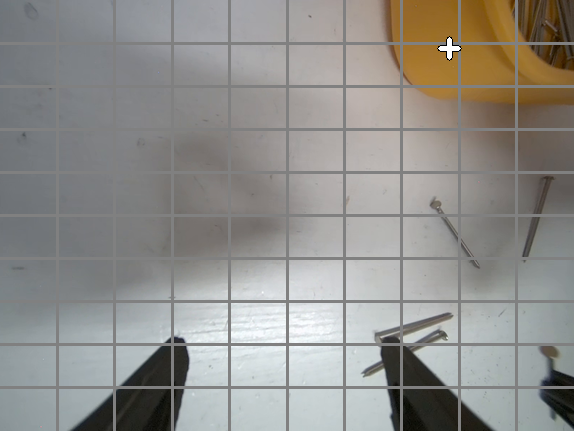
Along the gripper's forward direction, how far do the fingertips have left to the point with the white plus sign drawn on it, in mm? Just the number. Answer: 77
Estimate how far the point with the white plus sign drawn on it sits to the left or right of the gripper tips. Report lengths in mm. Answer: 80 to the right
